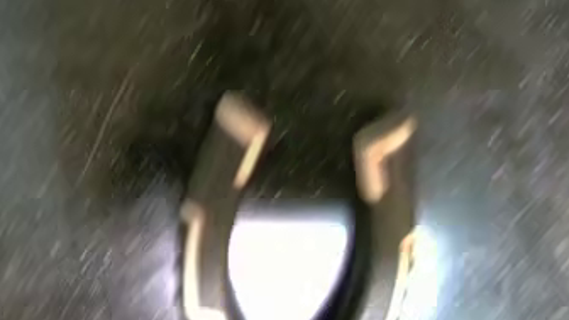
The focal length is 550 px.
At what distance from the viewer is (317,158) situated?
0.139 m

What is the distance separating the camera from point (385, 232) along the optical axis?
0.130 m

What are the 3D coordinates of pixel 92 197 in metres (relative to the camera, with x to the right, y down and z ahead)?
(-0.049, 0.009, 0.136)

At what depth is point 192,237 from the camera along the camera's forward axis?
12.7 centimetres

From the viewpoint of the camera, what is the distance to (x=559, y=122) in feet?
0.469

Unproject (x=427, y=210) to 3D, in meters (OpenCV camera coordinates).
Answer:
(0.037, 0.013, 0.145)

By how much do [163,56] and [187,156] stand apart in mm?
25

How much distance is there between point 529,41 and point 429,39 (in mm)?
25

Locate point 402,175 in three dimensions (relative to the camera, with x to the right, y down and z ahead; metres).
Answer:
(0.028, 0.004, 0.132)

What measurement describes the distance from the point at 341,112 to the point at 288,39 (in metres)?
0.022

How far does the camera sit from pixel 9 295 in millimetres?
140

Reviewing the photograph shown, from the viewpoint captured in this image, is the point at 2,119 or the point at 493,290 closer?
the point at 2,119

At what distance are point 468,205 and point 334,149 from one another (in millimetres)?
39

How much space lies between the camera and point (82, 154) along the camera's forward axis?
134mm

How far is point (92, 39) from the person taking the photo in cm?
12.8

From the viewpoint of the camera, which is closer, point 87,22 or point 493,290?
point 87,22

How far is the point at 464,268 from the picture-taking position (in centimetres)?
15.0

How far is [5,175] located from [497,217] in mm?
127

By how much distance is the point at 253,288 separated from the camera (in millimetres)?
145

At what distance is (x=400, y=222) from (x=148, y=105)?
0.067m
